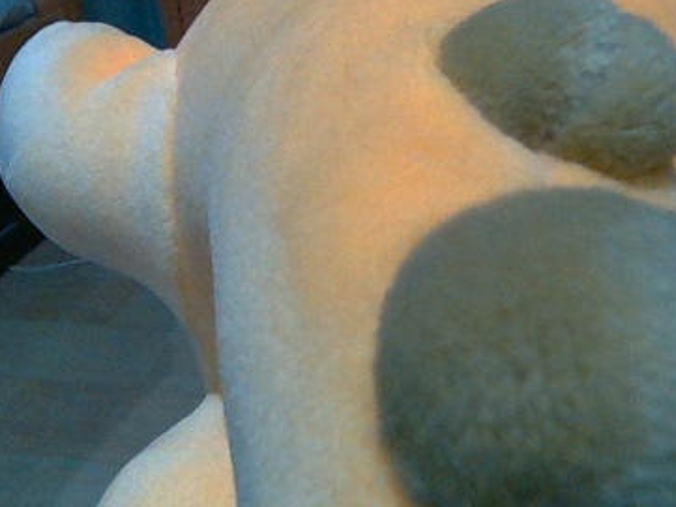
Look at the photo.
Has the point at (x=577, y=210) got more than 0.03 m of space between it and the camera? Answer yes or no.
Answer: Yes.
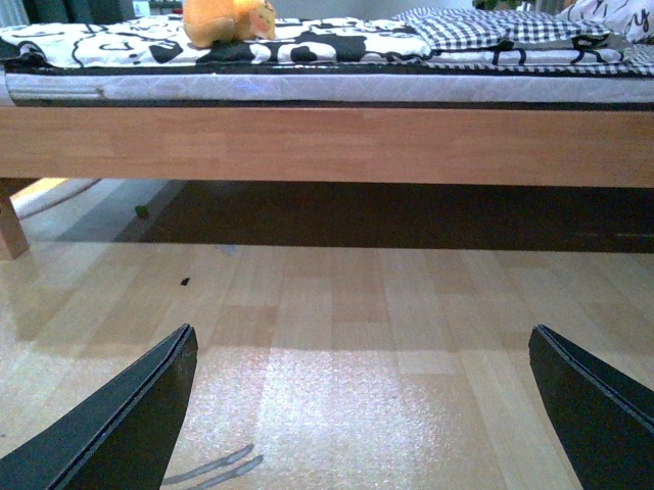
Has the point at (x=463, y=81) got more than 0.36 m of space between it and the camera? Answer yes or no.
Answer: Yes.
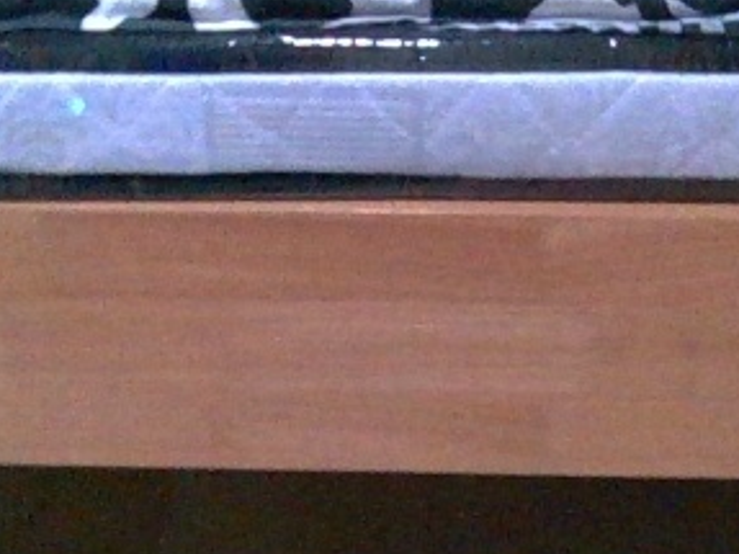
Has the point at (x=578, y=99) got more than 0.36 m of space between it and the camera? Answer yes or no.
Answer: Yes.
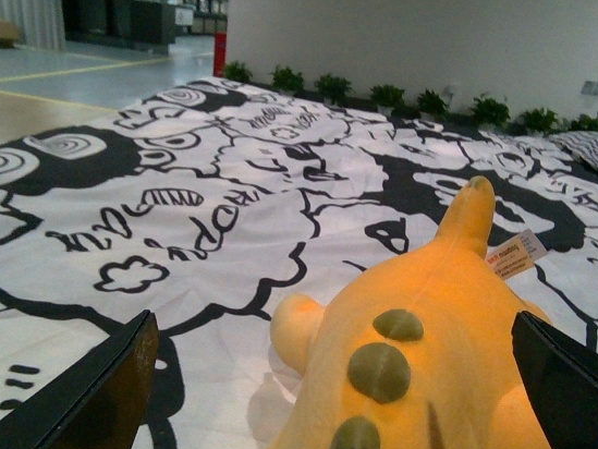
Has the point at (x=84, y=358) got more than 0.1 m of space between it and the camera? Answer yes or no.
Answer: No.
